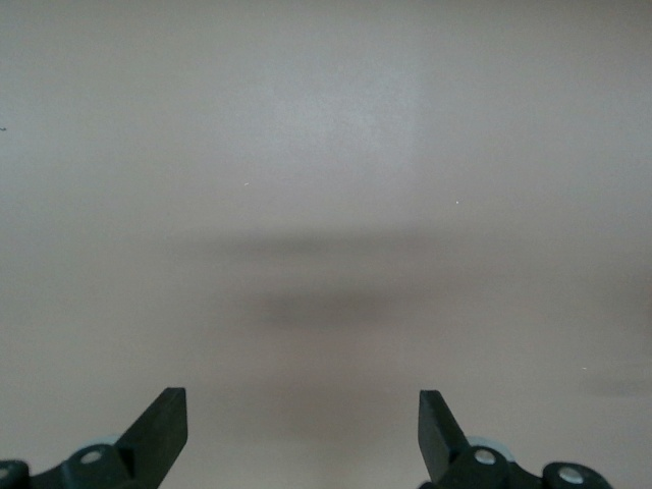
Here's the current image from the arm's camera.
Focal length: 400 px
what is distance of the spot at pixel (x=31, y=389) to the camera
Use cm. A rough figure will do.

About 58 centimetres.

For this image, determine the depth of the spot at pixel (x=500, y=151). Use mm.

About 504 millimetres.

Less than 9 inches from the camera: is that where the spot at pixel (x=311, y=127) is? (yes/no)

No.

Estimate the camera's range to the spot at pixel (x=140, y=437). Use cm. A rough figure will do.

About 12 centimetres.

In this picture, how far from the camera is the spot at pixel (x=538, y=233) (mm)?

About 526 millimetres.

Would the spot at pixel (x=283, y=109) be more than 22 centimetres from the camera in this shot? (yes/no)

Yes.

